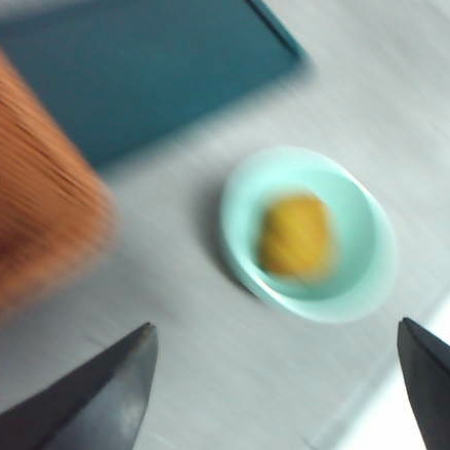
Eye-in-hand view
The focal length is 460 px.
With respect to the gripper tips, the lateral displacement of the bowl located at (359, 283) is 2 in to the right.
The forward offset of the bowl from the gripper's fingertips along the approach axis is 8 in.
